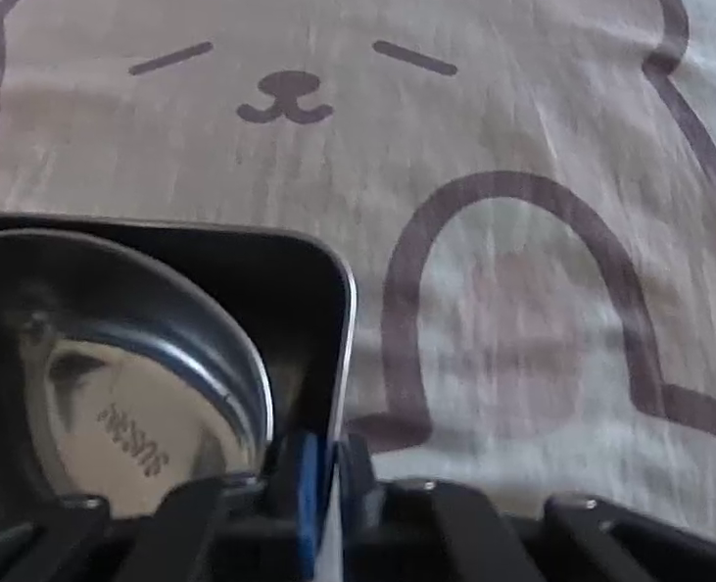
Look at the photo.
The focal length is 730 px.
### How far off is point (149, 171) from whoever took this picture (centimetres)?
25.9 centimetres

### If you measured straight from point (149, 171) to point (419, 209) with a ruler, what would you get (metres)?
0.100 metres

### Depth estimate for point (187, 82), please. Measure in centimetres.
27.9 centimetres

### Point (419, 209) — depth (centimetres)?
24.5 centimetres

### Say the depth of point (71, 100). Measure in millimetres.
279 millimetres

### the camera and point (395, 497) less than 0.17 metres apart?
Yes

